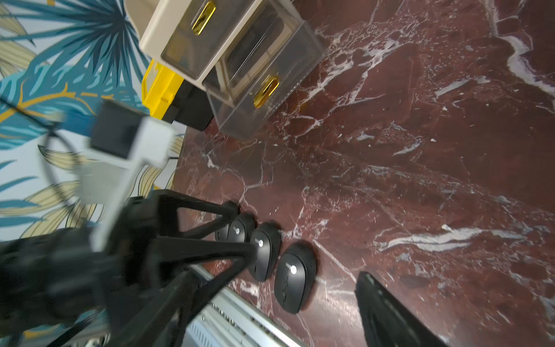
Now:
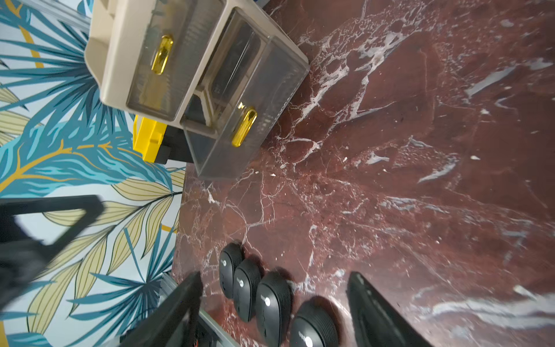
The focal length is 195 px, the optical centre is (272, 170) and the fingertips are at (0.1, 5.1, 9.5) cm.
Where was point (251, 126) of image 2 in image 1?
[272, 93]
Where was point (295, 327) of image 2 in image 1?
[283, 261]
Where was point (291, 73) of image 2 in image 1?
[306, 58]
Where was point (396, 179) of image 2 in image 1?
[376, 152]
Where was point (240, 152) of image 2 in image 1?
[256, 116]
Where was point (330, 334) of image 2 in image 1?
[311, 264]
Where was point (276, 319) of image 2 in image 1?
[266, 258]
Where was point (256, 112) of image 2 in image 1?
[278, 82]
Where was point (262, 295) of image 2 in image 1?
[257, 238]
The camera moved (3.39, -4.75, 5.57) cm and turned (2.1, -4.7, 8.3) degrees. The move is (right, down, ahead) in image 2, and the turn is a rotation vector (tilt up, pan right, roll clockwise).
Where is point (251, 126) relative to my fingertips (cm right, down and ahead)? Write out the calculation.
Same point in image 1: (272, 93)
Lens distortion: small
With the camera's turn undone = (272, 93) rotated by (-2.1, 4.7, -8.3) degrees = (277, 101)
Shift in x = 277 - 251 = 26 px
Pixels from centre = 277 - 272 = 5 px
Depth = (focal length * move right - pixels from centre * move ahead) / shift = (195 * 3.39 - 5 * 5.57) / 26 = (661.05 - 27.85) / 26 = 633.2 / 26 = 24.4 cm
Right of the camera ~ -2.6 cm
Down from the camera ~ -5.1 cm
From the fingertips = (right, down, depth) - fingertips = (-2.6, -5.1, 24.4) - (0.1, 5.1, 9.5) = (-2.7, -10.2, 14.9) cm
Would the fingertips close on that exact spot? no
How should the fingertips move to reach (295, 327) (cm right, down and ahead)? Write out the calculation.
Same point in image 1: (283, 261)
Lens distortion: small
With the camera's turn undone = (283, 261) rotated by (-2.1, 4.7, -8.3) degrees = (313, 267)
Shift in y = 267 - 327 = -60 px
Pixels from centre = 267 - 170 = 97 px
Depth = (focal length * move down - pixels from centre * move ahead) / shift = (195 * (-4.75) - 97 * 5.57) / (-60) = (-926.25 - 540.29) / (-60) = -1466.54 / (-60) = 24.4 cm
Right of the camera ~ 2.9 cm
Down from the camera ~ 18.3 cm
From the fingertips = (right, down, depth) - fingertips = (2.9, 18.3, 24.4) - (0.1, 5.1, 9.5) = (2.8, 13.2, 14.9) cm
Would the fingertips close on that exact spot? no
